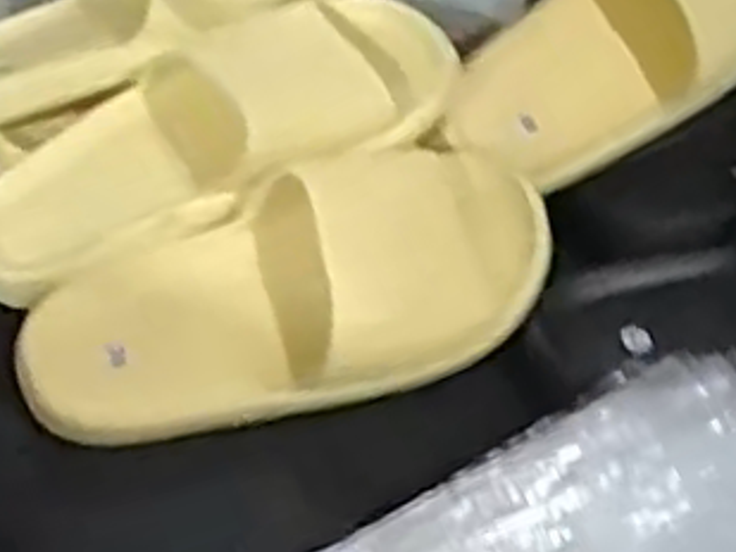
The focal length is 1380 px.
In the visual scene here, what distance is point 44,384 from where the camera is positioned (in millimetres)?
635

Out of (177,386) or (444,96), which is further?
(444,96)

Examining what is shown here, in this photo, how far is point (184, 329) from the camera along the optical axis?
64.1cm

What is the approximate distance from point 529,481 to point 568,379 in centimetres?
12.8

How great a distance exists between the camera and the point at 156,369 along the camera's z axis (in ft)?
2.077

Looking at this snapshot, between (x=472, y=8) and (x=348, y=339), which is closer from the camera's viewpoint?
(x=348, y=339)

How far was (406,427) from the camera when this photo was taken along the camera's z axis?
75.3 centimetres

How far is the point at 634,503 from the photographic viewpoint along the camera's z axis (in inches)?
21.85

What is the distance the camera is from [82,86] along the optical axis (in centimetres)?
70.9

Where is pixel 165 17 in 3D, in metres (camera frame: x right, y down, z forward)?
(-0.105, -0.134, 0.715)

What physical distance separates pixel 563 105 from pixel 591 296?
0.109 meters

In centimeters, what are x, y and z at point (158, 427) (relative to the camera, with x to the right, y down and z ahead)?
(-9.5, 6.9, 62.7)

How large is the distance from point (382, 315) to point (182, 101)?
0.495ft

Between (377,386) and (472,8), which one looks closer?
(377,386)

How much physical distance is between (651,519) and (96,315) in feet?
0.880

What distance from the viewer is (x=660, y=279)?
68.9cm

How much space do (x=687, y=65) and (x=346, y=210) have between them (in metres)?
0.229

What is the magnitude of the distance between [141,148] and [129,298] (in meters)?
0.075

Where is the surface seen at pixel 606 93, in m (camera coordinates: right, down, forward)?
(0.126, -0.097, 0.737)

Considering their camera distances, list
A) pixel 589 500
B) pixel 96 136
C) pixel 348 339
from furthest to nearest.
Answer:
pixel 96 136 → pixel 348 339 → pixel 589 500

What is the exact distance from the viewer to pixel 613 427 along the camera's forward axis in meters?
0.576

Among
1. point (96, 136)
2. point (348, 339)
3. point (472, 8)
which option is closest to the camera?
point (348, 339)

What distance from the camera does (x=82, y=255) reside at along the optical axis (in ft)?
2.137
